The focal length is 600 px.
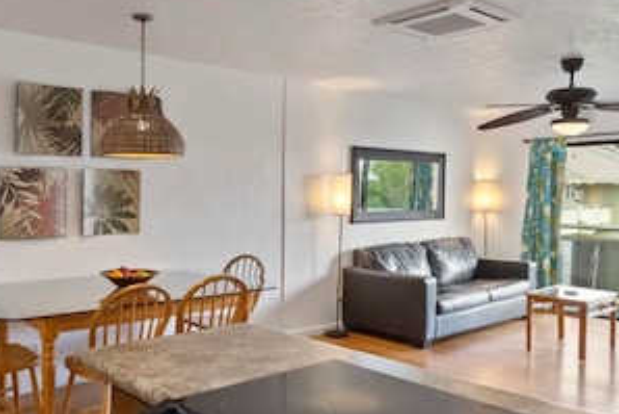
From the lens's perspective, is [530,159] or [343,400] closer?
[343,400]

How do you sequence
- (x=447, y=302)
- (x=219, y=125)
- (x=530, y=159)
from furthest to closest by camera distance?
1. (x=530, y=159)
2. (x=447, y=302)
3. (x=219, y=125)

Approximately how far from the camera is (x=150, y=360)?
162cm

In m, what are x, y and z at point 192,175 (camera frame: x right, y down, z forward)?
(-0.93, -0.24, 4.57)

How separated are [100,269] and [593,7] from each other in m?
3.32

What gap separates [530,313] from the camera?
5599 mm

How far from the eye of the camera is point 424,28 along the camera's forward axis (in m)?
3.60

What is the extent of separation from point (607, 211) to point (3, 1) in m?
6.40

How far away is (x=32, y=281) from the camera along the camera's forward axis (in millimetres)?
3641

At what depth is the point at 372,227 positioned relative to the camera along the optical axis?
6359 mm

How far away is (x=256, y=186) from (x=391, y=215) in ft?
6.48

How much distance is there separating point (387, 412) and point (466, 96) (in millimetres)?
5491

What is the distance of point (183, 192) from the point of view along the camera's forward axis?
4.52m

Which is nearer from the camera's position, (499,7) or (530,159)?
(499,7)

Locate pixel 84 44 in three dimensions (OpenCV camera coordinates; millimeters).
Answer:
(-1530, -1096, 3863)

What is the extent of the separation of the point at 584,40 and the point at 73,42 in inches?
129

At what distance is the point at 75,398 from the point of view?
3.65 meters

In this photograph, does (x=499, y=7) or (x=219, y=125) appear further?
(x=219, y=125)

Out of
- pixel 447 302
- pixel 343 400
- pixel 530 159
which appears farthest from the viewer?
pixel 530 159

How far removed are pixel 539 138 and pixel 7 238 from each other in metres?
5.84

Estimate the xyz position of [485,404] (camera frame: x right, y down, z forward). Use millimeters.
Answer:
(381, 442, 1439)

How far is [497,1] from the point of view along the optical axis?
10.6ft

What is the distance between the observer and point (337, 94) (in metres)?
5.84
